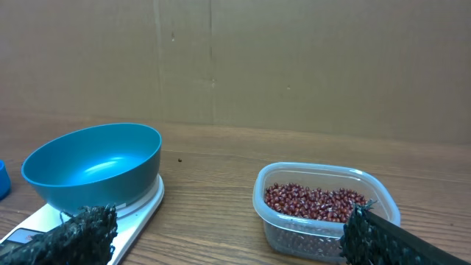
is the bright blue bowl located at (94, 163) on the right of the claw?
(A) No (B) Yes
A
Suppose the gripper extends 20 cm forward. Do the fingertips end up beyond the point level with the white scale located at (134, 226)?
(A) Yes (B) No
A
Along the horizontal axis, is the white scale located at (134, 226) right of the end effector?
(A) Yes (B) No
B
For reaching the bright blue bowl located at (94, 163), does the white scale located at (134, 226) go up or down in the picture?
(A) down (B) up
B
